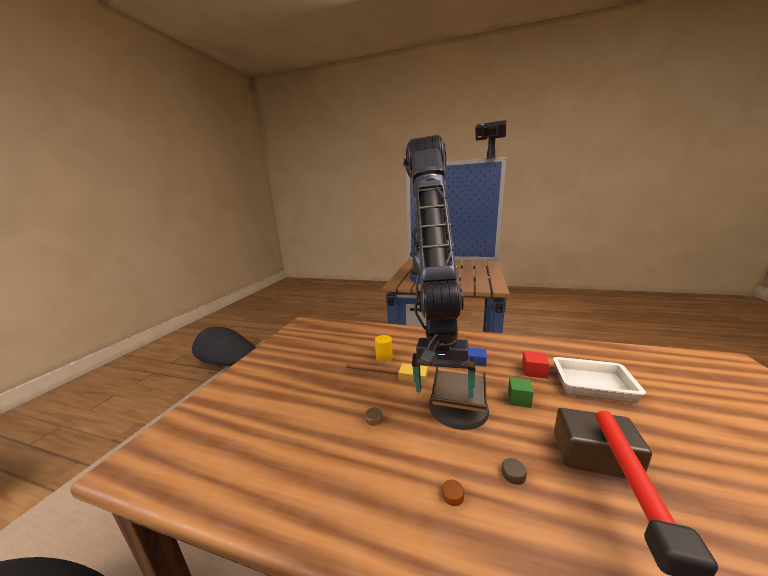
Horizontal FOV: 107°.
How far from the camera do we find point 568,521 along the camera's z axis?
0.47m

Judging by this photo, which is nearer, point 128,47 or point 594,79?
point 128,47

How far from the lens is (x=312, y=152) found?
13.084ft

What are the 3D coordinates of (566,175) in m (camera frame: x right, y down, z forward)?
(2.085, -1.286, 3.245)

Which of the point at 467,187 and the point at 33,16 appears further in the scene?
the point at 33,16

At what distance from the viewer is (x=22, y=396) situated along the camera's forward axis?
6.473 ft

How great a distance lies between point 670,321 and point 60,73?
543.9 cm

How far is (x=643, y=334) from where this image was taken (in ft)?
8.04

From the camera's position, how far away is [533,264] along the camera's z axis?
3.64m

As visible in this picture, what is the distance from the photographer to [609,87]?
2.91 metres

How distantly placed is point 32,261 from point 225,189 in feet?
6.34

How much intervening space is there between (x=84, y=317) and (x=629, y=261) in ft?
17.84

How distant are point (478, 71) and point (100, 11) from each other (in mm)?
3470

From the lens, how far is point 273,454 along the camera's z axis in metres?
0.62

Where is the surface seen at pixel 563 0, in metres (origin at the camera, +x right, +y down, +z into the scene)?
(1.639, -2.625, 2.593)

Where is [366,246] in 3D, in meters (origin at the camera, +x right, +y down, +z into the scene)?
(-0.259, -0.615, 4.209)

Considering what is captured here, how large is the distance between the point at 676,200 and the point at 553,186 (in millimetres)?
1212

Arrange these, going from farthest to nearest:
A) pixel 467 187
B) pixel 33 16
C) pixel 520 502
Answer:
pixel 33 16
pixel 467 187
pixel 520 502

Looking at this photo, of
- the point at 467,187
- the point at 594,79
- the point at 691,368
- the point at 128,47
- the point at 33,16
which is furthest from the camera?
the point at 594,79

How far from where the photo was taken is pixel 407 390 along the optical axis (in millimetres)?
794

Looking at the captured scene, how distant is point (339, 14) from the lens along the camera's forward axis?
2630 millimetres

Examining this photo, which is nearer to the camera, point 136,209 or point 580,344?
point 580,344

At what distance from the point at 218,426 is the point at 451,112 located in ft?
12.46
